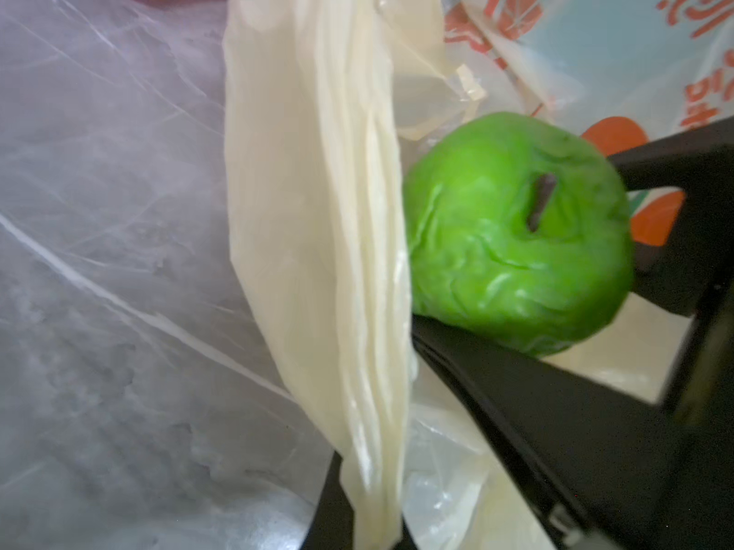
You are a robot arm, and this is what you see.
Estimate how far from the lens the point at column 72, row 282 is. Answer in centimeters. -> 13 cm
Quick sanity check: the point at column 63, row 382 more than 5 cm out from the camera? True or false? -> true
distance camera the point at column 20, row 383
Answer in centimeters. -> 12 cm
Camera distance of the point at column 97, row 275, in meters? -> 0.13 m
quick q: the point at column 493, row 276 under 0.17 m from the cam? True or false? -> true
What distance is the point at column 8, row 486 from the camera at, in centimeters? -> 11 cm
